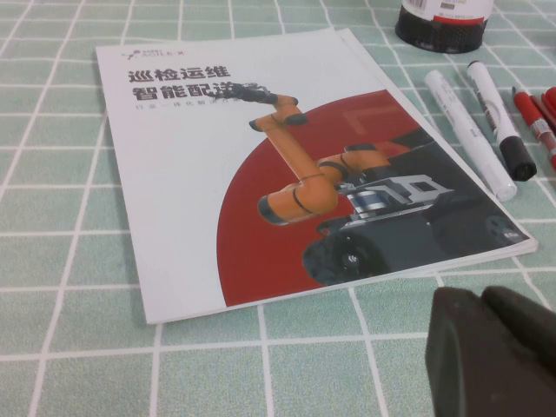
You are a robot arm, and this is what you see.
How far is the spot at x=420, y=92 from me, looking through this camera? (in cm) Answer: Roughly 44.0 cm from the viewpoint.
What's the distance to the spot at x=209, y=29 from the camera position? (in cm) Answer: About 51.1 cm.
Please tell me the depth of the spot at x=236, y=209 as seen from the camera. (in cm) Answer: Approximately 31.1 cm.
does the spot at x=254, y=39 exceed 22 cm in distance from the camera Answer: Yes.
